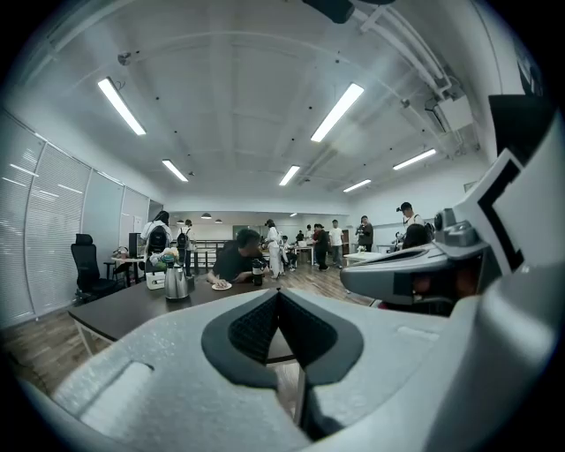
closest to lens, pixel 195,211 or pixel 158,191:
pixel 158,191
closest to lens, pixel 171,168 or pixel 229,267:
pixel 229,267
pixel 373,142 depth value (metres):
2.84
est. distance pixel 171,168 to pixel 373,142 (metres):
5.26
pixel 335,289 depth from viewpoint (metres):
2.64
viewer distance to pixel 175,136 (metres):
2.58
